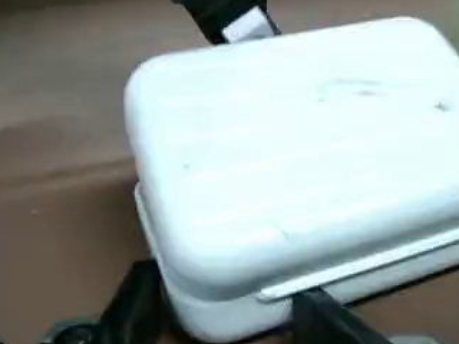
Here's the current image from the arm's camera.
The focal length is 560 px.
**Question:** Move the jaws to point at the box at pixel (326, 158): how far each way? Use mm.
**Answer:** right by 25, up by 39

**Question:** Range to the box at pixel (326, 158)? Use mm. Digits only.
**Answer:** 145

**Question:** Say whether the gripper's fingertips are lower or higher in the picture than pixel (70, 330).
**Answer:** higher

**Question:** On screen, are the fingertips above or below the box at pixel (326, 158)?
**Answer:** below

